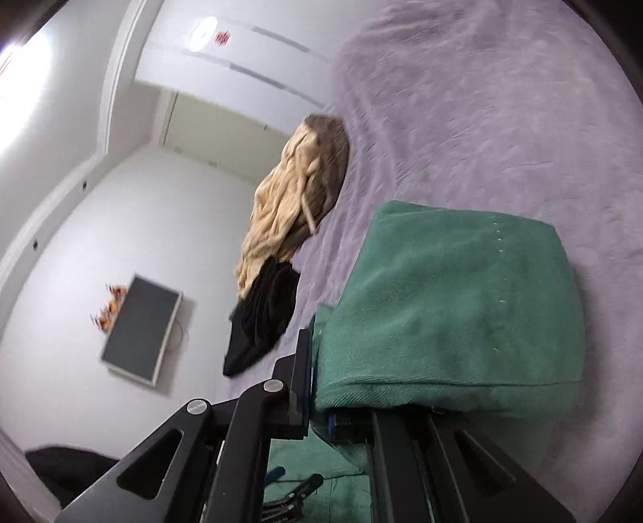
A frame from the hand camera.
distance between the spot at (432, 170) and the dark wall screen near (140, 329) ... 172 cm
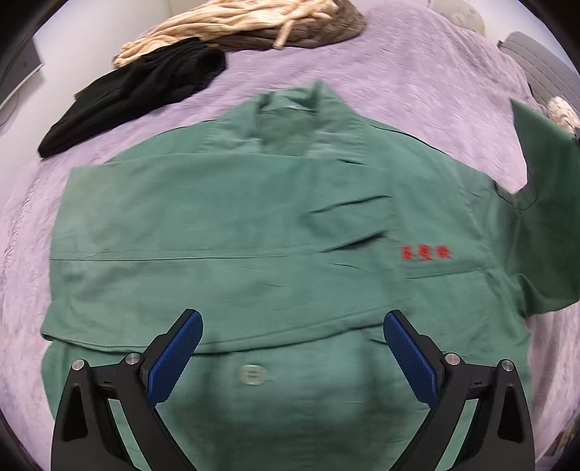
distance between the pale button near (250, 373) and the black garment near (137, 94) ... 39 cm
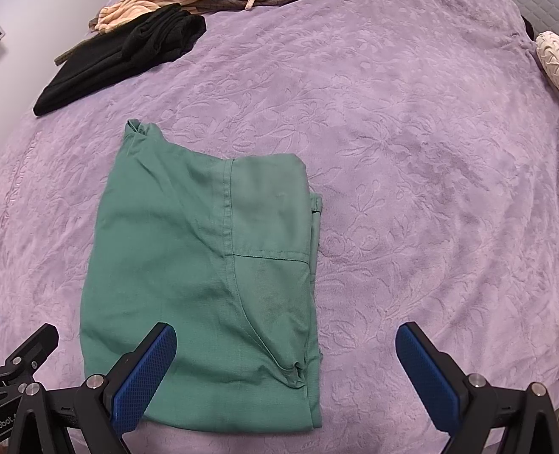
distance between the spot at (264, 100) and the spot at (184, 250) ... 26 cm
